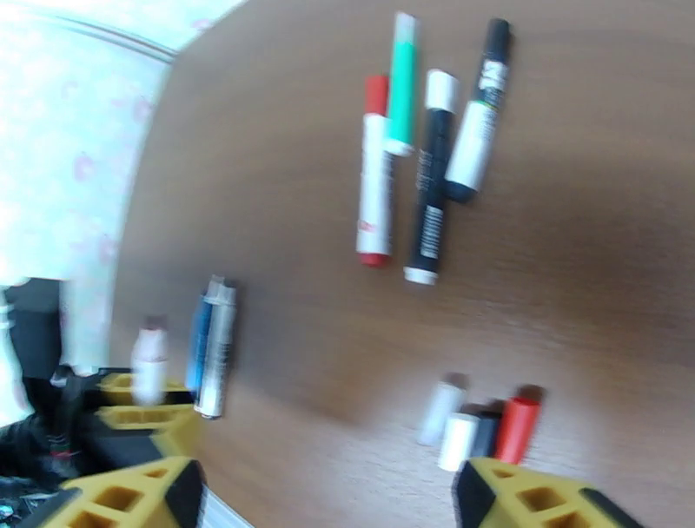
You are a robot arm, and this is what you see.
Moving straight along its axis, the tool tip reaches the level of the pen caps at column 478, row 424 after 6.8 cm.
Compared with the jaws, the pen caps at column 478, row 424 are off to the right.
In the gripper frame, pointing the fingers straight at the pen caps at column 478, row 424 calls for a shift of 7.3 cm to the right and 6.0 cm down.
